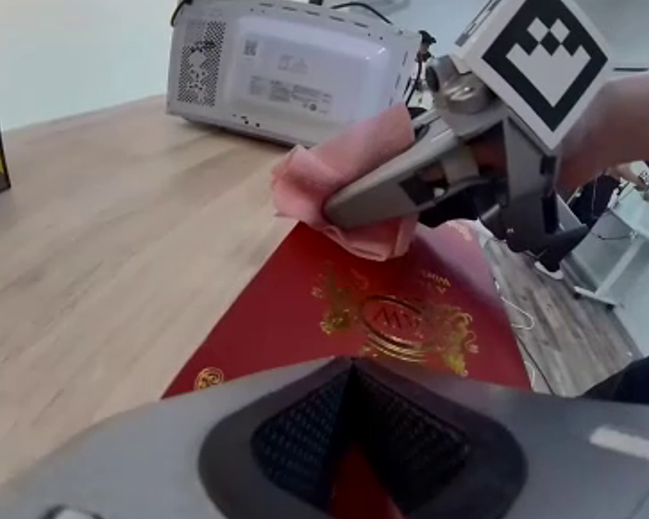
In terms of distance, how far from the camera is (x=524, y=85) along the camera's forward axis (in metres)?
0.085

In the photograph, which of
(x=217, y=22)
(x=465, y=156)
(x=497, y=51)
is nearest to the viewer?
(x=497, y=51)

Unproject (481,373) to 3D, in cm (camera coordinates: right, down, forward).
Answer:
(8.5, 6.5, 13.2)

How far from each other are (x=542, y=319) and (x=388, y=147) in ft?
6.896

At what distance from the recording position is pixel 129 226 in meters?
0.224

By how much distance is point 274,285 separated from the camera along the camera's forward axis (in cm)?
14.7

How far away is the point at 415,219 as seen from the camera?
0.595 ft

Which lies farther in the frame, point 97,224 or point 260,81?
point 260,81

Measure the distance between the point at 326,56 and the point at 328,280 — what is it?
14.51 inches

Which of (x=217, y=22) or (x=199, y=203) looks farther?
(x=217, y=22)

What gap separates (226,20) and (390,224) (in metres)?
0.462

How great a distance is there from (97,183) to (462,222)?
0.429m

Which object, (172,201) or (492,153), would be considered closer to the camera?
(492,153)

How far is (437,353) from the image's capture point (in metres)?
0.138

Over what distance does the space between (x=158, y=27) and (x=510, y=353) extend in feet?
4.875

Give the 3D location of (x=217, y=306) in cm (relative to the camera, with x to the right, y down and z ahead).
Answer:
(-7.5, 3.4, 18.6)

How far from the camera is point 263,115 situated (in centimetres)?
42.7

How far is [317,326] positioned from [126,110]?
2.292 ft

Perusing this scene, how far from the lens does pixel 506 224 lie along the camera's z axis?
15.2 cm

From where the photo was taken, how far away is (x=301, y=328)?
0.131m

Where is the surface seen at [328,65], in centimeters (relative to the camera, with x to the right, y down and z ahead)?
(0.1, -29.7, 35.2)

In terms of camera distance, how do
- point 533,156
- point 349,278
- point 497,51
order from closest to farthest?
point 497,51 < point 533,156 < point 349,278

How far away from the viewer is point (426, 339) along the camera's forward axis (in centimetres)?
14.5
